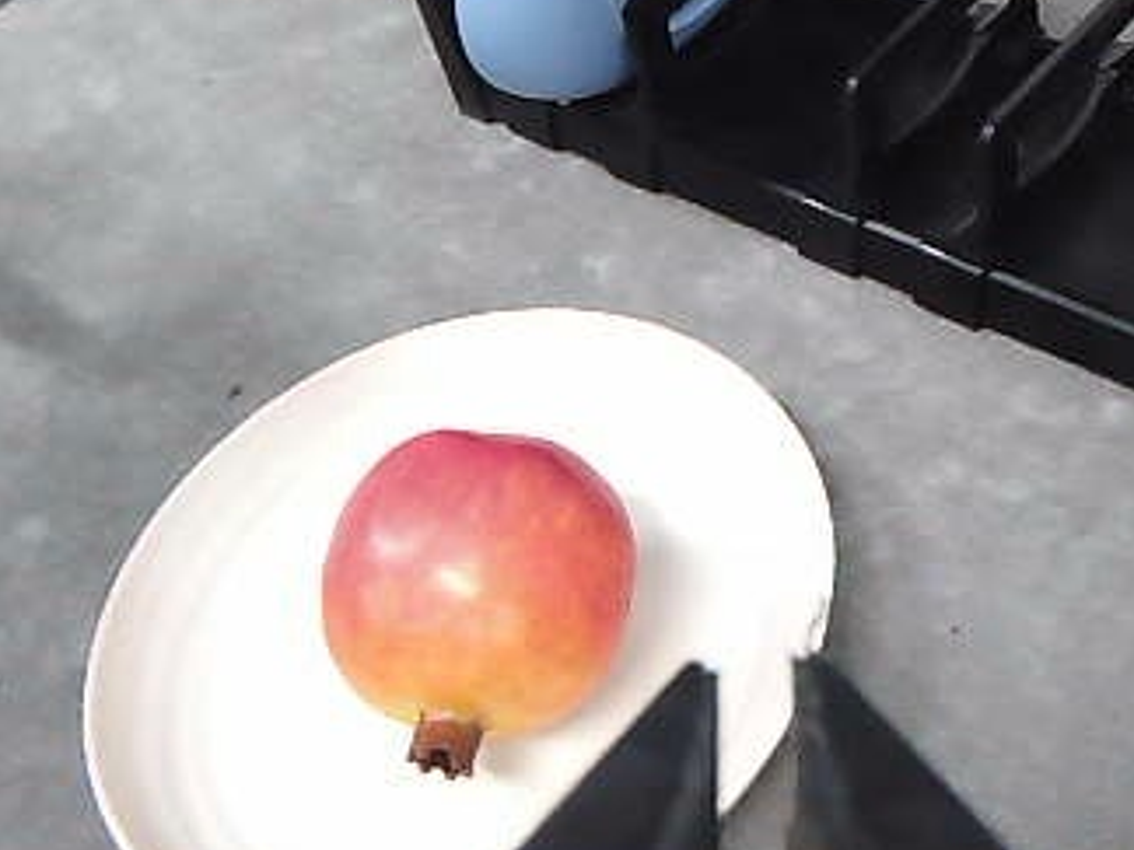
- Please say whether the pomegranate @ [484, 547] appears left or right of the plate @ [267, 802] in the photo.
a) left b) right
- b
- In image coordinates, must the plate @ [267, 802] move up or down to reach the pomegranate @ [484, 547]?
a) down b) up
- b
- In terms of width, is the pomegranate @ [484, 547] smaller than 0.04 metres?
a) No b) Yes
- a
